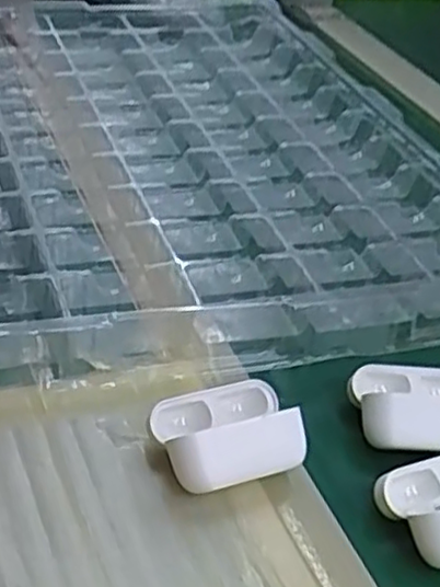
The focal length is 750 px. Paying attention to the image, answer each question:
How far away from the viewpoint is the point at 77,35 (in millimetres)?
724

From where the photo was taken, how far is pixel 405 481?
352 millimetres

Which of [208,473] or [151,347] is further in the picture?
[151,347]

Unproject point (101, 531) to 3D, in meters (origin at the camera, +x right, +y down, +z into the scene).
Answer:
(-0.049, 0.101, 0.301)

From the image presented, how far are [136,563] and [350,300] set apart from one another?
23.0 cm

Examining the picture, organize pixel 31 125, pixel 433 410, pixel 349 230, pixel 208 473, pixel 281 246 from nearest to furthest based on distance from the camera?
pixel 208 473, pixel 433 410, pixel 281 246, pixel 349 230, pixel 31 125

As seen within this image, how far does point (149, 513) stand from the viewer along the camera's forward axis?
31.9 cm

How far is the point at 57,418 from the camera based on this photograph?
1.152 feet

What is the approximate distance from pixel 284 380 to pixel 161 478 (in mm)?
99

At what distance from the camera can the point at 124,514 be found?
312 millimetres

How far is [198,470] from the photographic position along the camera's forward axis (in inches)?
12.53

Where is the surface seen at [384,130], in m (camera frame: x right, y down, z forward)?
(0.119, -0.115, 0.613)

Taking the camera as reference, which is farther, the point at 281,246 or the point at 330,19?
the point at 330,19

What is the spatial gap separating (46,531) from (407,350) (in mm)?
237

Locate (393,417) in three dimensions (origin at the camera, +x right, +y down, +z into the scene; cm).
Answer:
(8.4, 6.2, 37.5)

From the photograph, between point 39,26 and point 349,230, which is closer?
point 349,230

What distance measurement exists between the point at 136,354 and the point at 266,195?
0.636 ft

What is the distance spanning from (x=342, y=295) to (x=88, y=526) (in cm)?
22.6

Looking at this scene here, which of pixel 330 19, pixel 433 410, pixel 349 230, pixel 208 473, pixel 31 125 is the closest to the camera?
pixel 208 473

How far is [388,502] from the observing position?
34.5 centimetres

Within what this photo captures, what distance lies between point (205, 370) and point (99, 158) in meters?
0.197

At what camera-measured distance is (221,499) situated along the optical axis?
33.0 centimetres

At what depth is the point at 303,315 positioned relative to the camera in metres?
0.434
